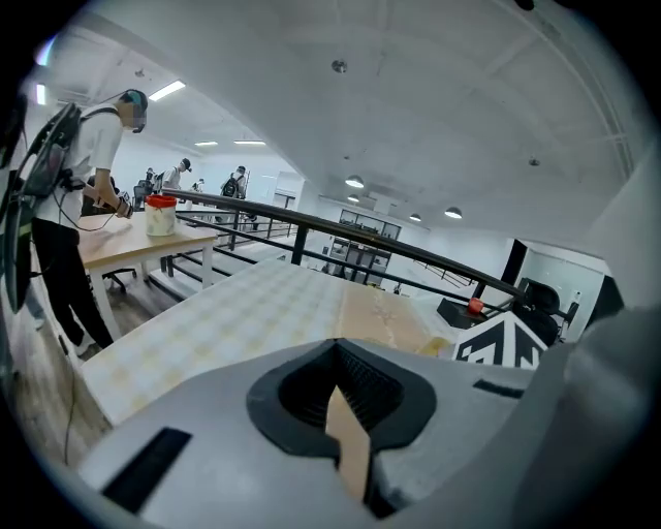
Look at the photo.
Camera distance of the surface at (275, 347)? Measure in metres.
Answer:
about 0.28 m
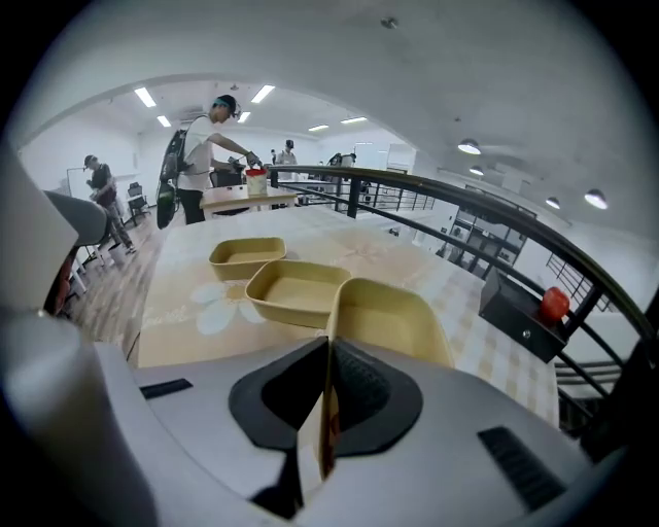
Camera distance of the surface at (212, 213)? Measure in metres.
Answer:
about 0.95 m
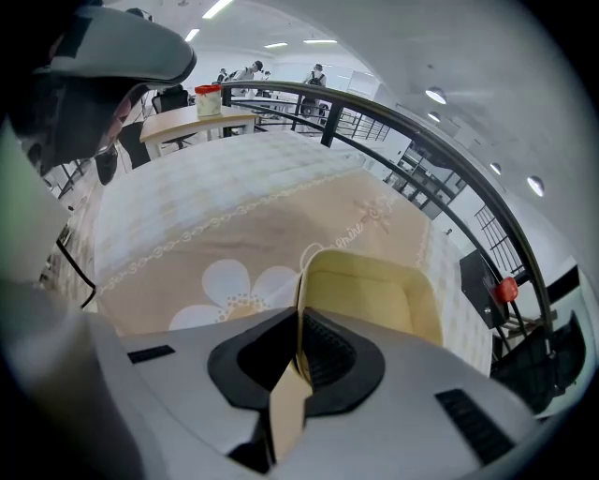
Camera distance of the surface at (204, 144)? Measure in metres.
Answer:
about 0.37 m
